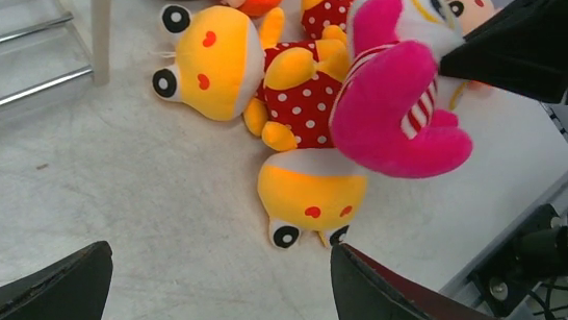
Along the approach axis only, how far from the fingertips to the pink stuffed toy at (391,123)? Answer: 5.1 in
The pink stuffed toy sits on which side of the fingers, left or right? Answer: right
